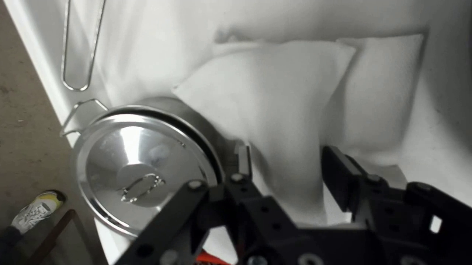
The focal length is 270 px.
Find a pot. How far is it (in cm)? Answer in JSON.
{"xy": [149, 146], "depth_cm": 17.4}
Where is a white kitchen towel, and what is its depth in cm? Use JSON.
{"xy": [366, 115], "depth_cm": 17.0}
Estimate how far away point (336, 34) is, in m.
0.167
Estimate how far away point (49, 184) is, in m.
1.317
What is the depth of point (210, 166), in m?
0.174
